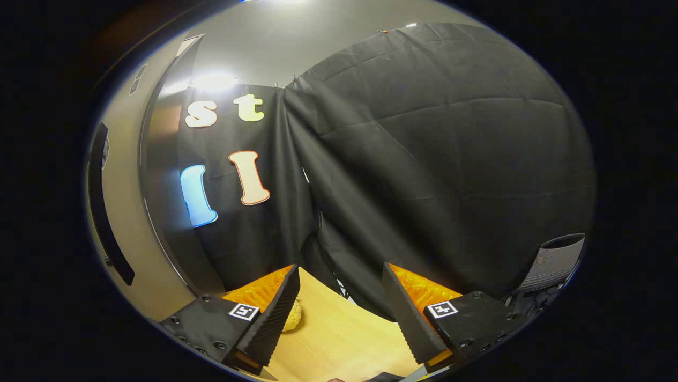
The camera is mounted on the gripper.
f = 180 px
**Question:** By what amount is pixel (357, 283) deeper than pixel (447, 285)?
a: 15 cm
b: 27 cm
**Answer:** b

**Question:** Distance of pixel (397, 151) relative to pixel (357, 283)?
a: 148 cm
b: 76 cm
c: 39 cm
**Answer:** b

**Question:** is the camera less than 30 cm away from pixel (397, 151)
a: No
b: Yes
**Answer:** a

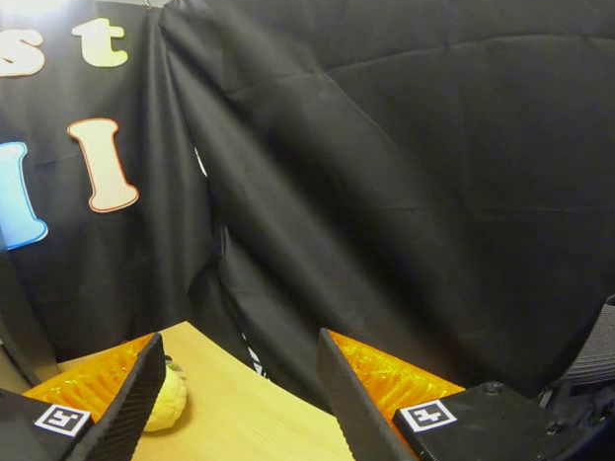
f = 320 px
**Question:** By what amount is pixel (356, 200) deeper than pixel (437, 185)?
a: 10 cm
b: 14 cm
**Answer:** a

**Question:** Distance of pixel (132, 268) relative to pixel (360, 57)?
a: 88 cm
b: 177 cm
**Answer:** a

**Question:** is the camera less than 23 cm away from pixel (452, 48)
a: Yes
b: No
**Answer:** b

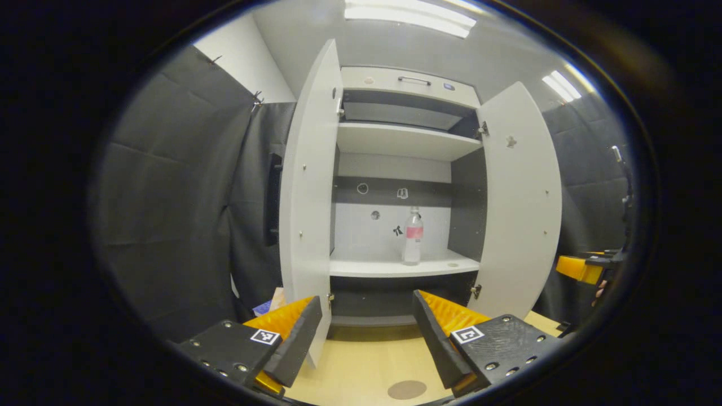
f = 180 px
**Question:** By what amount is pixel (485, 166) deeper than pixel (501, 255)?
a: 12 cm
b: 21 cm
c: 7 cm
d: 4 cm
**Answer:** a

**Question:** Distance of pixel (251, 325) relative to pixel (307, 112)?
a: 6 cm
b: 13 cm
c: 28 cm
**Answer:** c

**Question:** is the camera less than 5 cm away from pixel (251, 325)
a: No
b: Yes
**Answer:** a

